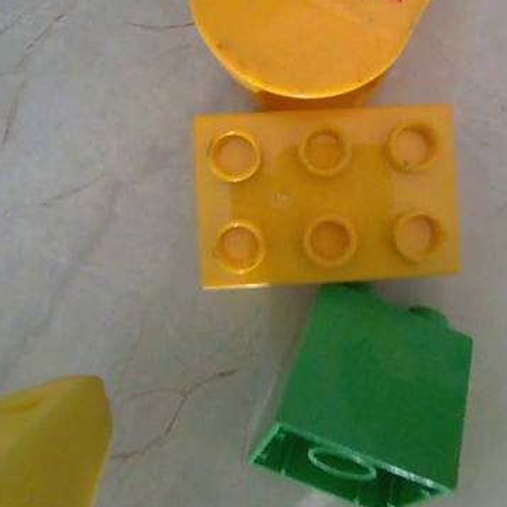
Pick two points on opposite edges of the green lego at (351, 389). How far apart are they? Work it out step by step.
Physical size ≈ 3.2 cm
Edge pixels: (292, 366), (461, 433)
Size in pixels = sqrt((461 - 292)^2 + (433 - 366)^2) = 182 px
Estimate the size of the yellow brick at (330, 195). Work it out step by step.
Physical size ≈ 4.7 cm
Edge pixels: (198, 202), (455, 189)
Size in pixels = sqrt((455 - 198)^2 + (202 - 189)^2) = 257 px
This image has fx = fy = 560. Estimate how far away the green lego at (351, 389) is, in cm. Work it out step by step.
Distance = focal length * physical size / size in pixels = 560 * 3.2 / 182 = 9.8 cm
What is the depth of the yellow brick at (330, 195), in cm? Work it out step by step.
Distance = focal length * physical size / size in pixels = 560 * 4.7 / 257 = 10.2 cm
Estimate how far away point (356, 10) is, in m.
0.088
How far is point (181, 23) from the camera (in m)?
0.119
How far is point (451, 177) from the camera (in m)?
0.102
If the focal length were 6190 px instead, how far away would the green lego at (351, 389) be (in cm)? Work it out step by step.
Distance = focal length * physical size / size in pixels = 6190 * 3.2 / 182 = 108.8 cm
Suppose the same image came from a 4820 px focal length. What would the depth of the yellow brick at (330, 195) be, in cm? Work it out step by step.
Distance = focal length * physical size / size in pixels = 4820 * 4.7 / 257 = 88.1 cm
